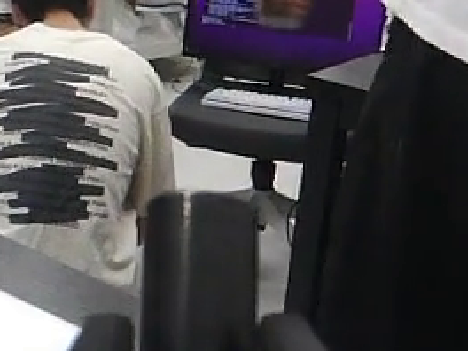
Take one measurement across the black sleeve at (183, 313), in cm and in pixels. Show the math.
Actual size ~ 1.6 cm
Endpoints: (141, 312), (256, 315)
Size in pixels = sqrt((256 - 141)**2 + (315 - 312)**2) = 115 px
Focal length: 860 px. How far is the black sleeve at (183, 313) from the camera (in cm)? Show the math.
Depth = focal length * actual size / size in pixels = 860 * 1.6 / 115 = 12.0 cm
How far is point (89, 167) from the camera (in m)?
1.59
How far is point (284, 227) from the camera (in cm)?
235.4
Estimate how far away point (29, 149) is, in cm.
156.8
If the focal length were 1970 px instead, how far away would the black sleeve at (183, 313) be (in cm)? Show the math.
Depth = focal length * actual size / size in pixels = 1970 * 1.6 / 115 = 27.4 cm
